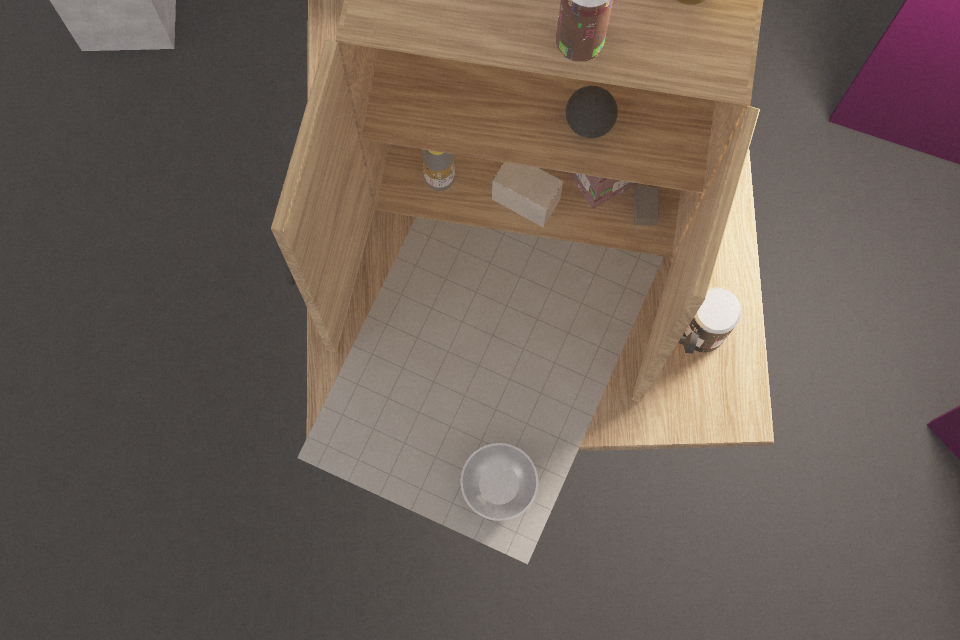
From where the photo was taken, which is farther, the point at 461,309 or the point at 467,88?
the point at 461,309

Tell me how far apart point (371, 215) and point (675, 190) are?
18.00 inches

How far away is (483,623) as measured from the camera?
265.9 centimetres

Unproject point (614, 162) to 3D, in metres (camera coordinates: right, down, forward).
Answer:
(0.173, -0.203, 1.738)

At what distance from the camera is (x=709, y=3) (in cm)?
148.7

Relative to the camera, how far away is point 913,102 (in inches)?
107.24

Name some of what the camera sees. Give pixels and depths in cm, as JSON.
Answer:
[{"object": "bottle", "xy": [438, 169], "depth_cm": 193.7}, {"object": "bowl", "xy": [499, 481], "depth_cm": 191.6}]

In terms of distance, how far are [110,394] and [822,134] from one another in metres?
1.608

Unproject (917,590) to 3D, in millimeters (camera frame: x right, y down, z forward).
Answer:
(869, 538, 2679)

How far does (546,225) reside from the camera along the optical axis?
2.011 meters

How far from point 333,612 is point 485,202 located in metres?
1.035

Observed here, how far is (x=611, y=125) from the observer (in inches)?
67.22

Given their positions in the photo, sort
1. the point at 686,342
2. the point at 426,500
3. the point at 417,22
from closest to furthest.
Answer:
1. the point at 417,22
2. the point at 686,342
3. the point at 426,500

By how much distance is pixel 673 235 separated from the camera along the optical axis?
2.008 meters

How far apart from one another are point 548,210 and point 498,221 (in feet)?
0.298

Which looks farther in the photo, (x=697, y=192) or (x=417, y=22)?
(x=697, y=192)

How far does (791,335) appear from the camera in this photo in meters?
2.809

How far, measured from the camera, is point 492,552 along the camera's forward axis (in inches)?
106.07
